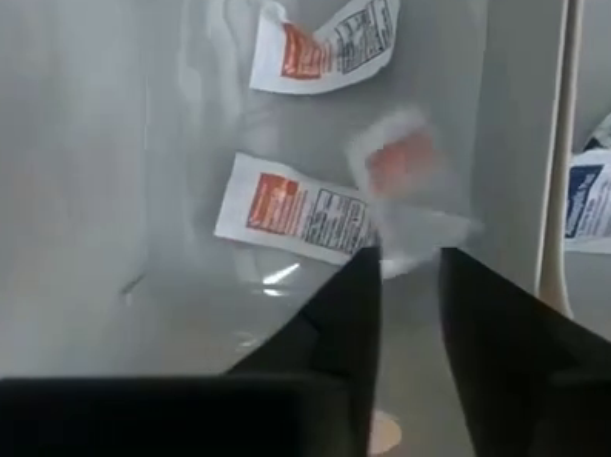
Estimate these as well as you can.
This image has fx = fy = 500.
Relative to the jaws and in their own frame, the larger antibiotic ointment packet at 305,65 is 1.3 inches left, 1.2 inches up and 3.4 inches forward.
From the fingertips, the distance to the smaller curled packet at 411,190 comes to 3.3 inches.
